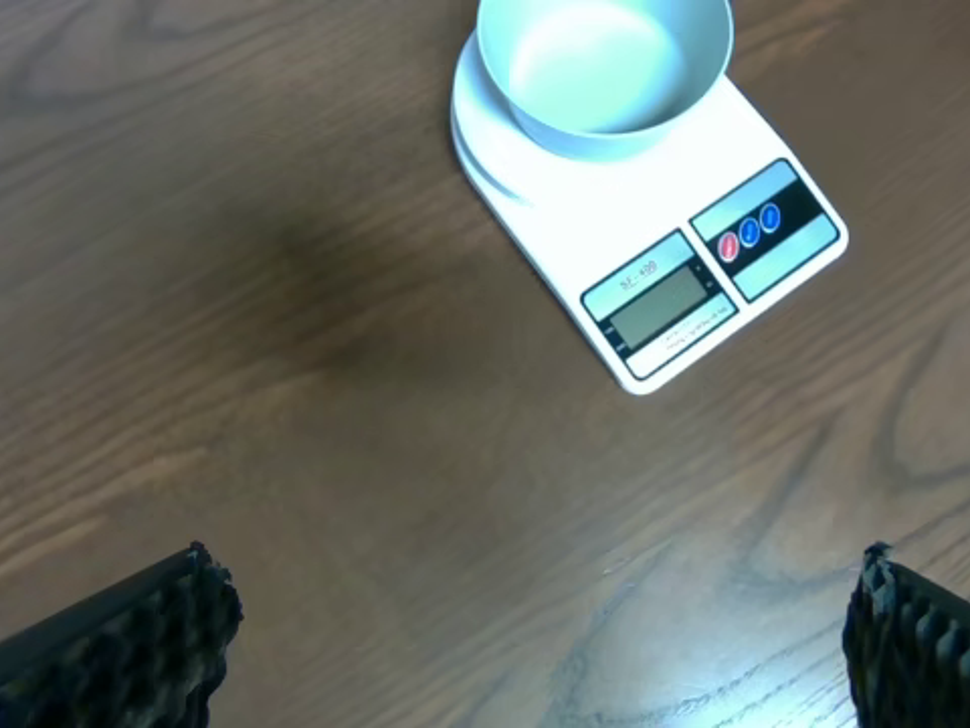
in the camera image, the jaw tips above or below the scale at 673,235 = below
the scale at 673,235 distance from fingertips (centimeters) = 28.1
